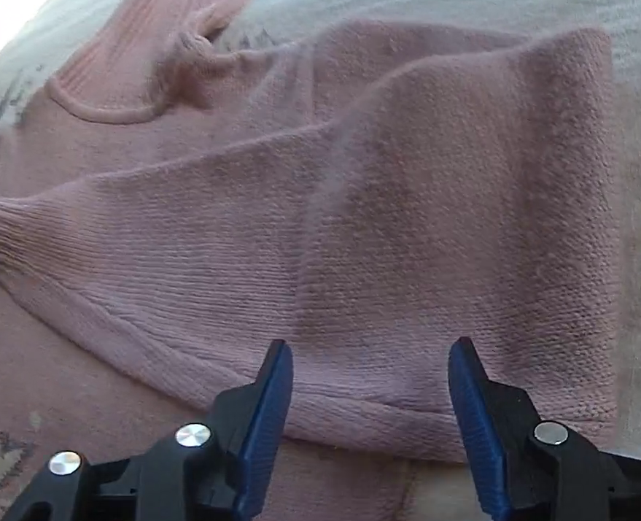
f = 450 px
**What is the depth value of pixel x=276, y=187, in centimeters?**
Pixel x=276, y=187 is at a depth of 20 centimeters.

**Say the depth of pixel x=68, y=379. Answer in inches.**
From where the picture was taken, pixel x=68, y=379 is about 9 inches away.

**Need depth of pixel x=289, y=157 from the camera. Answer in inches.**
Pixel x=289, y=157 is at a depth of 8 inches.

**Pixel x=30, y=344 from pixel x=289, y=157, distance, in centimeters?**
The direct distance between pixel x=30, y=344 and pixel x=289, y=157 works out to 21 centimeters.

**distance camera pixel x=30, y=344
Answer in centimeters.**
The camera sees pixel x=30, y=344 at a depth of 24 centimeters.

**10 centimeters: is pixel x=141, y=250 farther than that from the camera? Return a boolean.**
true

